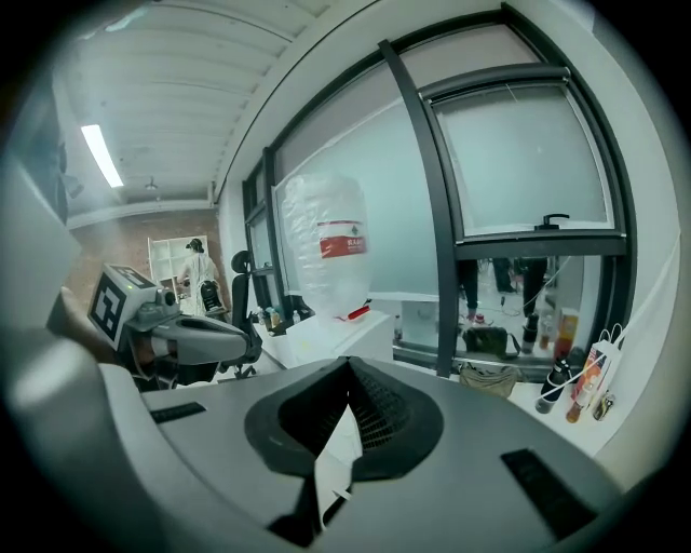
Q1. Guess how far point (x=484, y=309) is from the lens. Give it in centimeters.
A1. 76.6 cm

Q2. Let me check the distance from point (x=221, y=204) to point (x=466, y=154). Give it in centimeters.
A2. 363.5 cm

Q3. Point (x=303, y=138) is how far from the camera in centimeters?
A3. 131.8 cm

Q4. What's the z-distance of point (x=221, y=204) from the camera in centimeters?
A4. 248.5 cm

Q5. Give the 3D distance separating point (x=356, y=305) and point (x=450, y=219). Give it in centimeters.
A5. 57.0 cm

